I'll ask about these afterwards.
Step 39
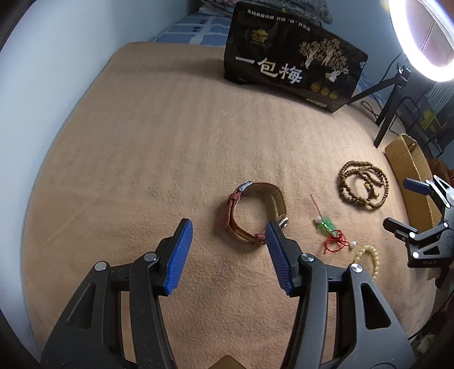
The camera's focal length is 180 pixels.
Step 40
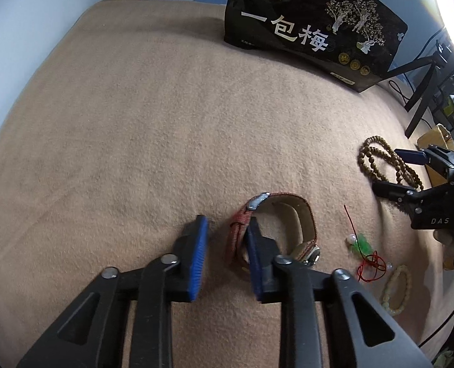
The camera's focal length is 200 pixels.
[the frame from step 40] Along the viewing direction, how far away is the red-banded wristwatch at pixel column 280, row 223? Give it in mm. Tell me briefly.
Approximately 133 millimeters.
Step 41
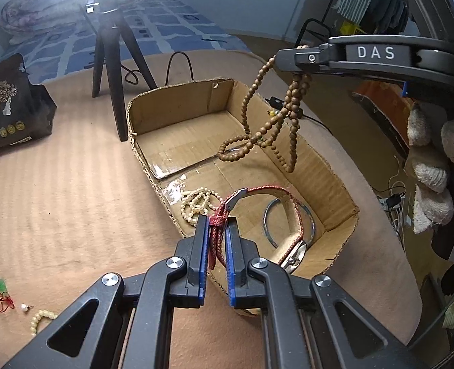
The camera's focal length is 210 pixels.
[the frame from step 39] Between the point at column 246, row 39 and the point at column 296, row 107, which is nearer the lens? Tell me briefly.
Closer: the point at column 246, row 39
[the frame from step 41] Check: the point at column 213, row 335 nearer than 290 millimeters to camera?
Yep.
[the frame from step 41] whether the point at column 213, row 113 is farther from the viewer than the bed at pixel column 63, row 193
Yep.
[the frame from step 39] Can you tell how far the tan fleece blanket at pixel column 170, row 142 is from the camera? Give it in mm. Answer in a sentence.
It's roughly 190 millimeters from the lens.
